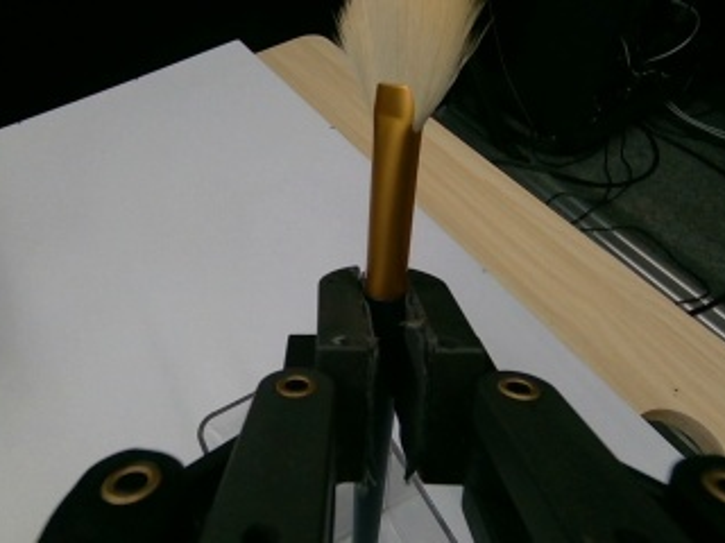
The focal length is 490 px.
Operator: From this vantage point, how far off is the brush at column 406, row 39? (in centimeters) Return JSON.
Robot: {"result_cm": 7.5}
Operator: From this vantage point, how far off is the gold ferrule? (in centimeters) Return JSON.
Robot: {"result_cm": 8.1}
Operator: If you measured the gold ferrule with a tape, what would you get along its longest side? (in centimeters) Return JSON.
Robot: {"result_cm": 3.8}
